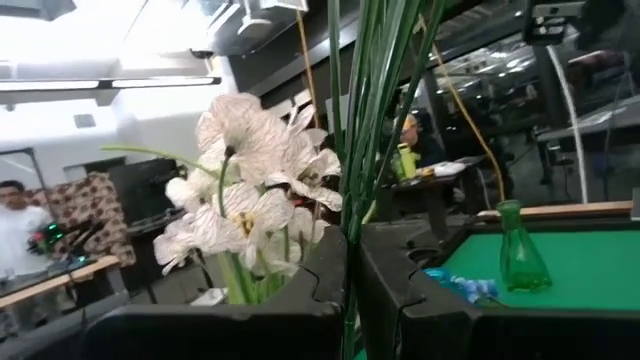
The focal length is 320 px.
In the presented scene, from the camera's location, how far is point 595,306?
0.391 meters

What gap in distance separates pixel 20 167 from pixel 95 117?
777mm

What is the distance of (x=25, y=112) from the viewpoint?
2830mm

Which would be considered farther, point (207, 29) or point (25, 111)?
point (207, 29)

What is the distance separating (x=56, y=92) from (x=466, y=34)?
389.8cm

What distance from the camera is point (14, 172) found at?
2.697 meters

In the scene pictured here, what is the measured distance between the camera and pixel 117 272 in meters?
2.509

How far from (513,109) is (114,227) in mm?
3692

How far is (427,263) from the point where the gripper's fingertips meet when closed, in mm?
569

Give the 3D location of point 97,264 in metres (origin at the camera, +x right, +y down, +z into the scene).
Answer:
(-1.646, 0.593, 2.339)

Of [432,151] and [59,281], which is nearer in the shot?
[59,281]

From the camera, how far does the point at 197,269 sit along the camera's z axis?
3331 millimetres

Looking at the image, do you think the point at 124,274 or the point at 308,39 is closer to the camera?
the point at 124,274

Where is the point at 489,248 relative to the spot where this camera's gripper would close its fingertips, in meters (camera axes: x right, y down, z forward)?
(0.319, 0.110, 0.527)

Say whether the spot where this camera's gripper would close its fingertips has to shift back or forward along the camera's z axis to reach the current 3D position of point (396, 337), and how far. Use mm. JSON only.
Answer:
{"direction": "back", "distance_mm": 48}

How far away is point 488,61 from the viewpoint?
3.067 metres

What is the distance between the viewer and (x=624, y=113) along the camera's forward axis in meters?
0.799

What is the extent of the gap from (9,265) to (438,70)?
3.983m

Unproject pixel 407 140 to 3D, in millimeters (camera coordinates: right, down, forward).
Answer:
(695, -352, 2667)

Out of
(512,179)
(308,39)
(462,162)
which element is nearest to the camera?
(462,162)

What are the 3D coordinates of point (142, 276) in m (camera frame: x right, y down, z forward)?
(-1.597, 0.825, 2.842)

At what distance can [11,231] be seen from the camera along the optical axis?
2.357 meters

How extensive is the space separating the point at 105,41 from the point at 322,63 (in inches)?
86.27

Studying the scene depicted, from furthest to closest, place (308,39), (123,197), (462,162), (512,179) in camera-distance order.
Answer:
(308,39) > (512,179) > (123,197) > (462,162)

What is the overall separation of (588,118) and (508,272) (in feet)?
2.139

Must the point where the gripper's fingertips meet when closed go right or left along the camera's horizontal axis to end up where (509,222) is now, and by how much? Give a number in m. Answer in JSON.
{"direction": "right", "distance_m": 0.262}

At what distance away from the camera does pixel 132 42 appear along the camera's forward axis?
322.6 centimetres
